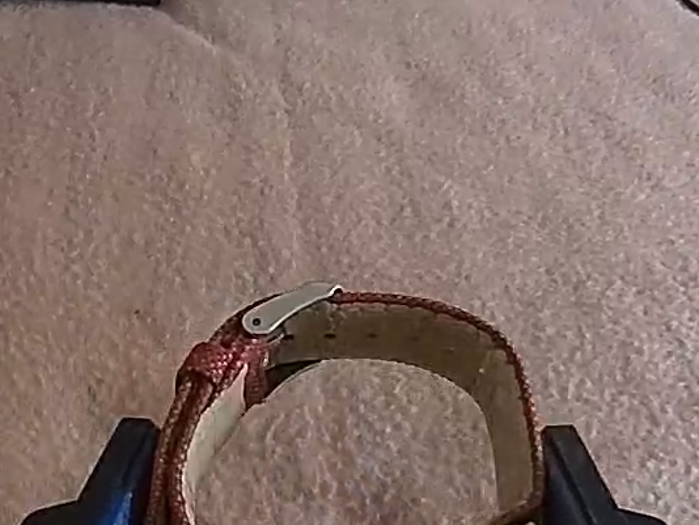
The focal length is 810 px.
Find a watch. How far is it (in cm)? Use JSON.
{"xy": [275, 338], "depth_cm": 12.0}
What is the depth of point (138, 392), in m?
0.168
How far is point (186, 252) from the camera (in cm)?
19.5
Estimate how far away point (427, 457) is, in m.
0.171
